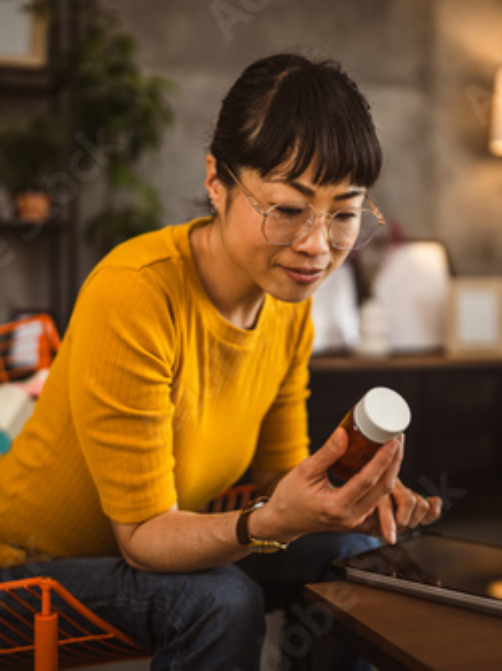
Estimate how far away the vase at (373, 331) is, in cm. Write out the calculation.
Endpoints: (373, 297), (373, 358)
True size: about 22.7 cm
Size in pixels = 358 - 297 = 61 px
Focal length: about 930 px
Depth = focal length * true size / size in pixels = 930 * 22.7 / 61 = 346.1 cm
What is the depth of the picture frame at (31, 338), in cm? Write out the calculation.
Endpoints: (33, 308), (33, 368)
True size: about 20.2 cm
Size in pixels = 368 - 308 = 60 px
Depth = focal length * true size / size in pixels = 930 * 20.2 / 60 = 313.1 cm
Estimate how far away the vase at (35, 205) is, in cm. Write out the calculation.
Endpoints: (14, 207), (51, 207)
True size: about 12.7 cm
Size in pixels = 51 - 14 = 37 px
Depth = focal length * true size / size in pixels = 930 * 12.7 / 37 = 319.2 cm
